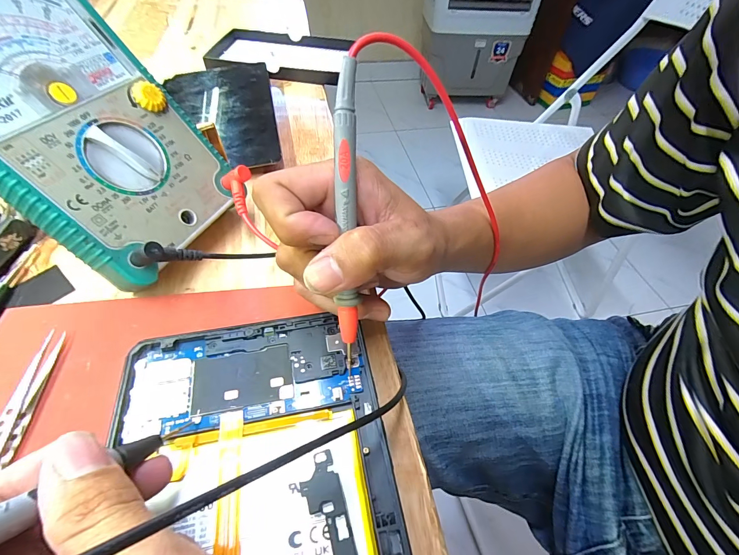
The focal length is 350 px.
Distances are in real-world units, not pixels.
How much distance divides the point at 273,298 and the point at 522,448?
0.774 feet

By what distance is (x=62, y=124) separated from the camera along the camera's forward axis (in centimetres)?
18.3

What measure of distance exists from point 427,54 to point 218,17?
1.26 m

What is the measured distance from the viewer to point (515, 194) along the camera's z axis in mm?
299

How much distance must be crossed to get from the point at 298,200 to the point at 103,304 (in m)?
0.15

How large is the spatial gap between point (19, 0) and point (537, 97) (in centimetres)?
237.7

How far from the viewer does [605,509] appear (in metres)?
0.26

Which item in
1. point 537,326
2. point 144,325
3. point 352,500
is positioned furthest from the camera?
point 537,326

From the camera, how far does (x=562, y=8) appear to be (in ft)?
5.66

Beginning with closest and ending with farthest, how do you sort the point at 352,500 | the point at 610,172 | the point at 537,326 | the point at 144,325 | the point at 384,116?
the point at 352,500
the point at 144,325
the point at 610,172
the point at 537,326
the point at 384,116

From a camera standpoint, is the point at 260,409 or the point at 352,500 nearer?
the point at 352,500

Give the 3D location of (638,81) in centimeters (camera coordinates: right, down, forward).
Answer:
(162.9, -118.8, 212.6)

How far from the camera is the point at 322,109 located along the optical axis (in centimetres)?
39.2

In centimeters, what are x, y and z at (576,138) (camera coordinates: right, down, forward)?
(56.2, -37.7, 95.6)

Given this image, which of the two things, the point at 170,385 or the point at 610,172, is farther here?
the point at 610,172

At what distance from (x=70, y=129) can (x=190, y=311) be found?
0.372 ft

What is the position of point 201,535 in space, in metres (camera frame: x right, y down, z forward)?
(-0.067, 0.103, 0.141)

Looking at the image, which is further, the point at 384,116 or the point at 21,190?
the point at 384,116

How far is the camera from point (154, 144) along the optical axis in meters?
0.22

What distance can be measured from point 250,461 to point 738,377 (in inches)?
10.61

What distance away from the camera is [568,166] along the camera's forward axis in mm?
335

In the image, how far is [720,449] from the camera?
21.5 cm

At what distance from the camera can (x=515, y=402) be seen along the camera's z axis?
0.28m
